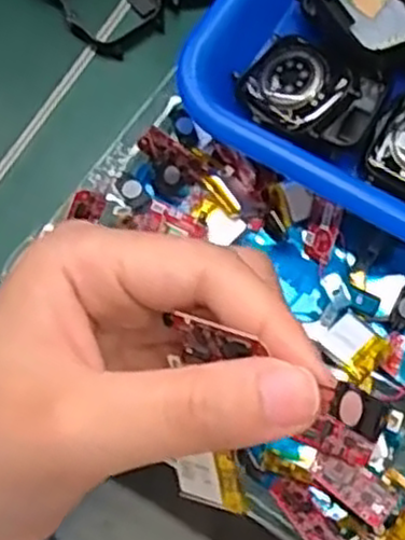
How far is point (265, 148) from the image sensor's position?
0.276m

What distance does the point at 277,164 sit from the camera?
278mm

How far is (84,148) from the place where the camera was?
12.84 inches

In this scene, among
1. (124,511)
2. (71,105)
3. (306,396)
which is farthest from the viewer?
(124,511)

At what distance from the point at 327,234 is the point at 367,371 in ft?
0.173

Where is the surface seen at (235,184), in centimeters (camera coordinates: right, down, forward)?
(1.3, -3.3, 29.8)

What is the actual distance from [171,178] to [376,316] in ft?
0.302

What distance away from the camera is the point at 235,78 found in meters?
0.296

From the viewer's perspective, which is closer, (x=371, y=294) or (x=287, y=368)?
(x=287, y=368)

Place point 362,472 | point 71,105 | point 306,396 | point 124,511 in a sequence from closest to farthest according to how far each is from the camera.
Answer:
point 306,396, point 362,472, point 71,105, point 124,511

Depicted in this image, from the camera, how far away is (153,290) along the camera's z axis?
0.599 feet

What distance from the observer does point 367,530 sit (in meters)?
0.264

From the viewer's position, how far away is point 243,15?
0.294 metres

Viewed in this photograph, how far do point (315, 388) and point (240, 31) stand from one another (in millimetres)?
174

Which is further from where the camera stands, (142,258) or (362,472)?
(362,472)

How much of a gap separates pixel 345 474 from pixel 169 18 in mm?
199

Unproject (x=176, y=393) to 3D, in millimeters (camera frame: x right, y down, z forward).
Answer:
(-5, 26, 163)

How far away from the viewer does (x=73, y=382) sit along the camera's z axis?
6.78 inches

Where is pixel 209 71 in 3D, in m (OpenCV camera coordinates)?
(0.003, -0.075, 0.286)

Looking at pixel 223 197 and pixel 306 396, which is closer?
pixel 306 396

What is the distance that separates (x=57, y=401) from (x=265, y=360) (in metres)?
0.046

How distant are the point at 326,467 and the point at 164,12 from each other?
0.643 feet

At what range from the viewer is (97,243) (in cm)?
18.9
